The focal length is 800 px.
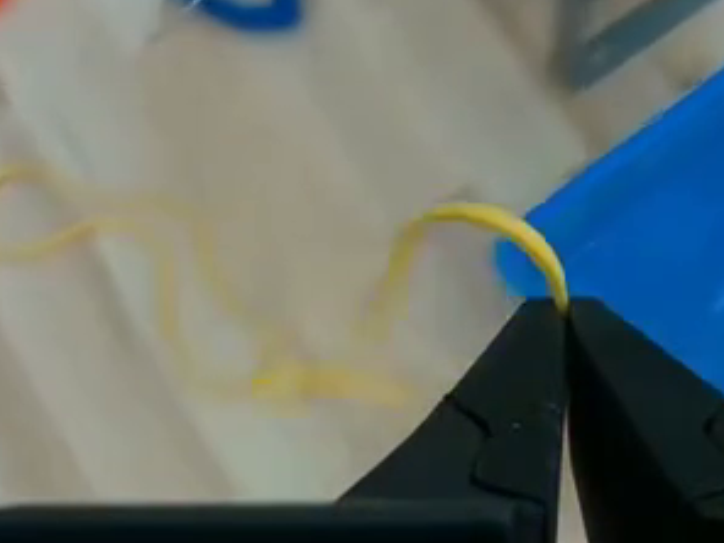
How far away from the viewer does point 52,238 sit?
13.07 inches

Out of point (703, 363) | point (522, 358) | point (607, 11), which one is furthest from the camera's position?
point (607, 11)

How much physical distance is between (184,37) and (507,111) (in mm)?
136

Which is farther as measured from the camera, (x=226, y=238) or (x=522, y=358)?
(x=226, y=238)

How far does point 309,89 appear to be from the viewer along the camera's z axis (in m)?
0.32

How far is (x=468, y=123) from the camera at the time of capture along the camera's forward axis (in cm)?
30.8

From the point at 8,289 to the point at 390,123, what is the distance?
0.16 metres

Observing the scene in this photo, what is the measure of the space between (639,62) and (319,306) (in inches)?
6.21

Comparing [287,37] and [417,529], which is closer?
[417,529]

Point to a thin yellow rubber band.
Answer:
(517,231)

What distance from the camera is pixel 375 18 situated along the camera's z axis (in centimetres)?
32.1

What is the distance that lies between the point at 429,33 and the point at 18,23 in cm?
17.0

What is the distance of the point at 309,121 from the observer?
1.051 feet

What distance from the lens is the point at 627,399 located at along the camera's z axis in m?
0.07

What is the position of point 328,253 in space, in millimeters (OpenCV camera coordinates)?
(-11, -7, 311)

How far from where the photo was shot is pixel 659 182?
0.29m

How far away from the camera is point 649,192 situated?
287 millimetres

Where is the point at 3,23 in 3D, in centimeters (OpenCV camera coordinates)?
(-14.6, -10.3, 35.0)
